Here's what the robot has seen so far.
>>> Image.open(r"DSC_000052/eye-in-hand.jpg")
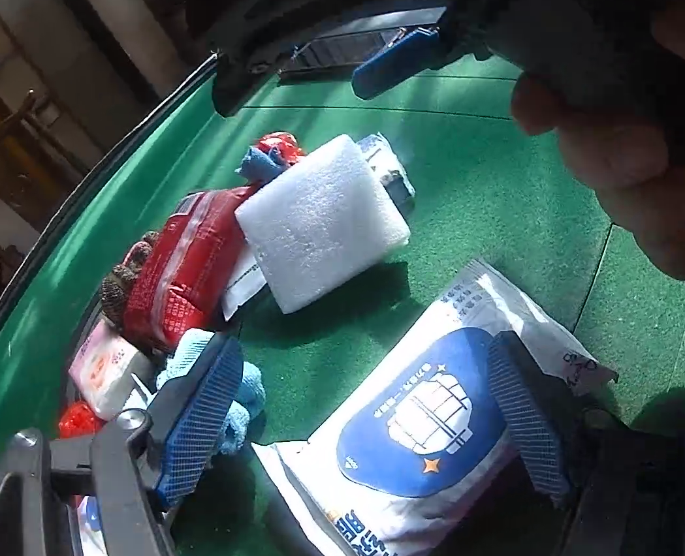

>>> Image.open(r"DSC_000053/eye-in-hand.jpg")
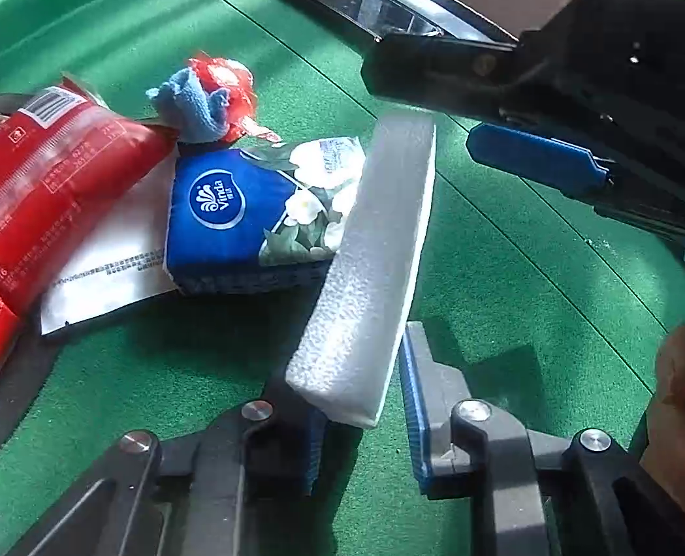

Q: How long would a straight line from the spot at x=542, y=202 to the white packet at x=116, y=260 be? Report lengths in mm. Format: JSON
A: {"estimate_mm": 217}
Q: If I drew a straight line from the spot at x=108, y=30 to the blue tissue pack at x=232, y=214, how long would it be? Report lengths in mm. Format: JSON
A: {"estimate_mm": 217}
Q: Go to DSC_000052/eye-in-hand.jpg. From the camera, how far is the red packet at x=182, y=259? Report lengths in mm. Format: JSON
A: {"estimate_mm": 230}
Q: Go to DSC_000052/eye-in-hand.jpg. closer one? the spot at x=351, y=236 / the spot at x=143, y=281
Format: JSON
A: {"estimate": "spot at x=351, y=236"}
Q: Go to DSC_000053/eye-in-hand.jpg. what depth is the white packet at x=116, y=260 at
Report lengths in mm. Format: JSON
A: {"estimate_mm": 134}
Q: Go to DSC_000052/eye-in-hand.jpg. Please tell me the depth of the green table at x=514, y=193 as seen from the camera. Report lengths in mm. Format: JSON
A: {"estimate_mm": 199}
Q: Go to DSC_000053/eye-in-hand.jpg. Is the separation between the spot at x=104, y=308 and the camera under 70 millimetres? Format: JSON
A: {"estimate": false}
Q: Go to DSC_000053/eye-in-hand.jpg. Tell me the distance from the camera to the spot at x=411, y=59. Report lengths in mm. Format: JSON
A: {"estimate_mm": 81}
